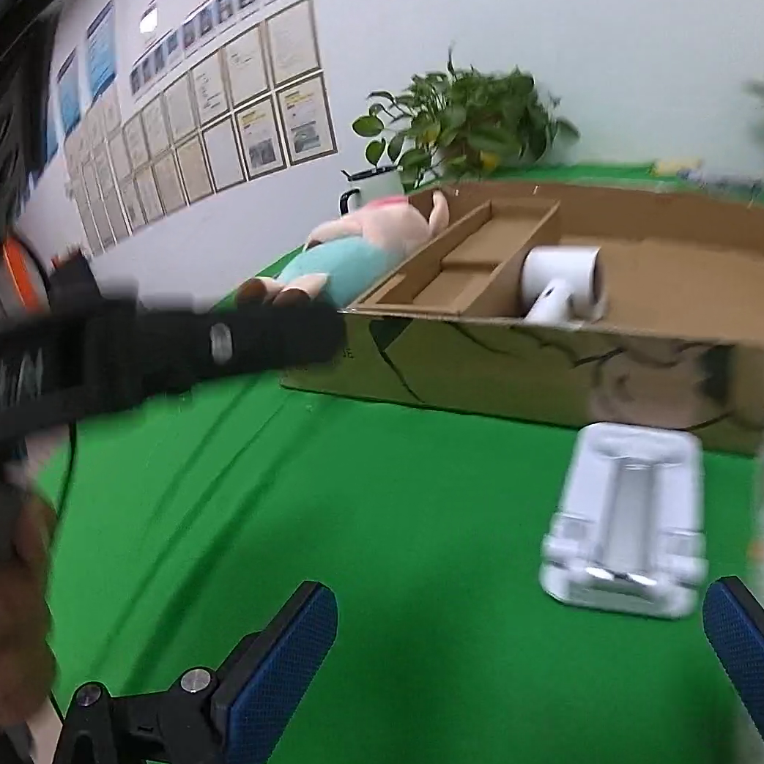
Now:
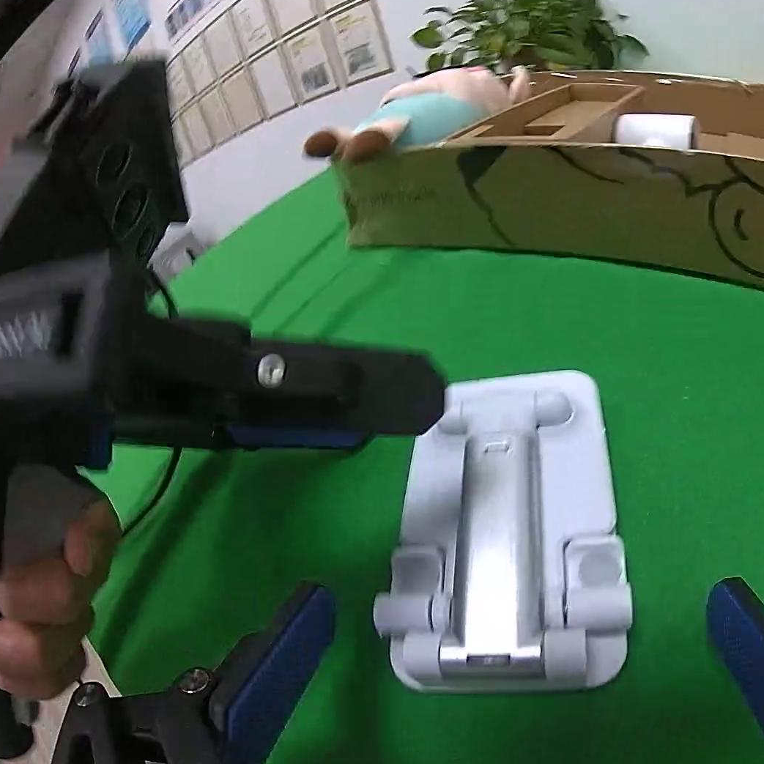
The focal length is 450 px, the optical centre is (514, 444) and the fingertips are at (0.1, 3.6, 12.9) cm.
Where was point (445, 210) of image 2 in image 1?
[361, 368]
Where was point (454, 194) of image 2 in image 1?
[368, 356]
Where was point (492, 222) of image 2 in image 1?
[403, 381]
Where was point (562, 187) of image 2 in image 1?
[462, 357]
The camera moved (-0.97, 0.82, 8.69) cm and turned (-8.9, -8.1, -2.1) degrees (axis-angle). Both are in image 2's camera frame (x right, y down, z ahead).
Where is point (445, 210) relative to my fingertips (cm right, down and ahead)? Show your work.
Same point in image 1: (361, 368)
Lens distortion: too large to triangulate
Depth: about 24.3 cm
Right of the camera: about -4.2 cm
Down from the camera: about -14.1 cm
Offset = (right, down, depth) - fingertips = (-4.2, -14.1, 24.3) - (0.1, 3.6, 12.9) = (-4.3, -17.7, 11.4) cm
Is that point where the fingertips would close? no
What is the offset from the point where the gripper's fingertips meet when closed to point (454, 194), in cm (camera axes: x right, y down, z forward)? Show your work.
Same point in image 1: (368, 356)
Lens distortion: too large to triangulate
Depth: about 23.2 cm
Right of the camera: about -3.5 cm
Down from the camera: about -14.6 cm
Offset = (right, down, depth) - fingertips = (-3.5, -14.6, 23.2) - (0.1, 3.6, 12.9) = (-3.6, -18.2, 10.3) cm
Is that point where the fingertips would close? no
